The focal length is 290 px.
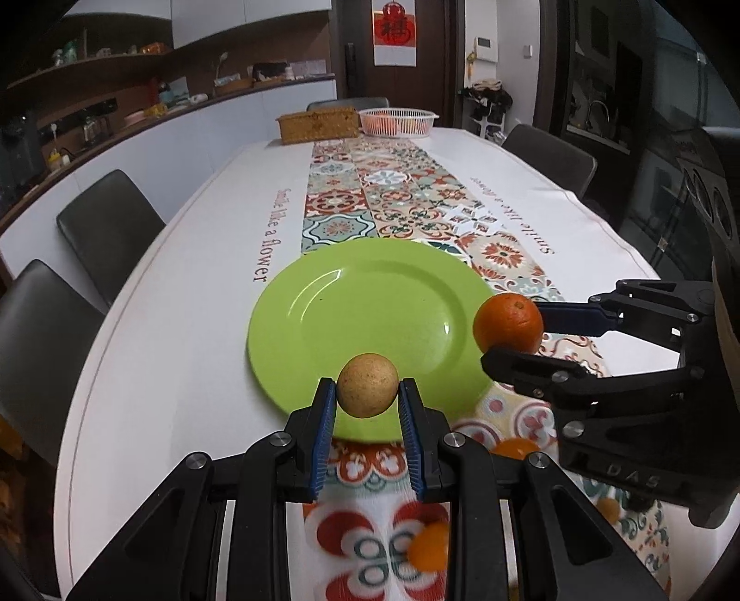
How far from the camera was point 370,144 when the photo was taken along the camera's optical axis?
2.314 ft

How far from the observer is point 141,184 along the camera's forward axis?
2.651 ft

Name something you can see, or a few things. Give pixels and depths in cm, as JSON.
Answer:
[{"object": "small tan fruit", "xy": [368, 392], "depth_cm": 11.3}, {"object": "green plate", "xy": [370, 305], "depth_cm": 26.2}]

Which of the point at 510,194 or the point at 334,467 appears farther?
the point at 510,194

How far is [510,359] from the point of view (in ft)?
0.383

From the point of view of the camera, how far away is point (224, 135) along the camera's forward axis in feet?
4.641

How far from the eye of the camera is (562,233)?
369mm

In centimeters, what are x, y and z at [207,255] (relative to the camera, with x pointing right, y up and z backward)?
(-22.5, 8.3, -35.1)

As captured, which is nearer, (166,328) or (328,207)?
(166,328)

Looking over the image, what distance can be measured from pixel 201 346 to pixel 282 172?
47.9 centimetres

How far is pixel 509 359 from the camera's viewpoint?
0.117 metres

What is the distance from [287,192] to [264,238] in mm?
168

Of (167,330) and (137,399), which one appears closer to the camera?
(137,399)

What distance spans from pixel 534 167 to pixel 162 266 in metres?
0.885

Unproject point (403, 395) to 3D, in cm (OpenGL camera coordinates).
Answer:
(1.5, -3.3, -11.0)

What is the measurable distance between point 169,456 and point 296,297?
0.611ft

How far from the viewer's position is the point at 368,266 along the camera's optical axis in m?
0.294

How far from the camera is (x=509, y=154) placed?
0.673 metres
